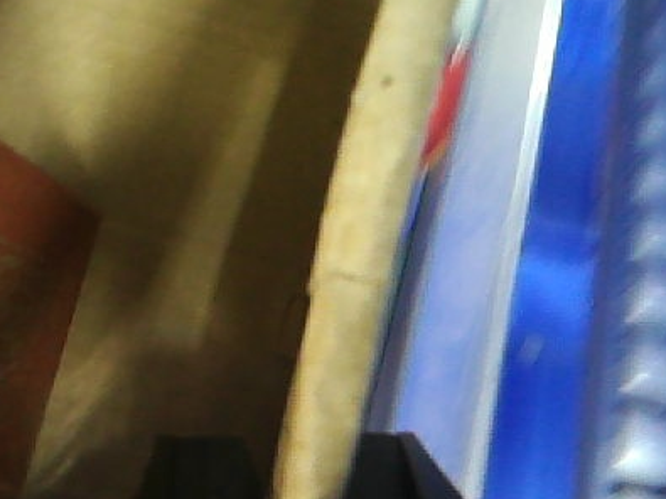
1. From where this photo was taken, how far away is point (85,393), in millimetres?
244 millimetres
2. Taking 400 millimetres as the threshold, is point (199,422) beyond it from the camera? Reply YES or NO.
NO
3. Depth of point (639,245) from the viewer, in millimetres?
414 millimetres
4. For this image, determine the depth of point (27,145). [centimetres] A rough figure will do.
26 centimetres
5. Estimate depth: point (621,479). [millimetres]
345 millimetres
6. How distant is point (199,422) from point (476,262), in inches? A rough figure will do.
6 inches
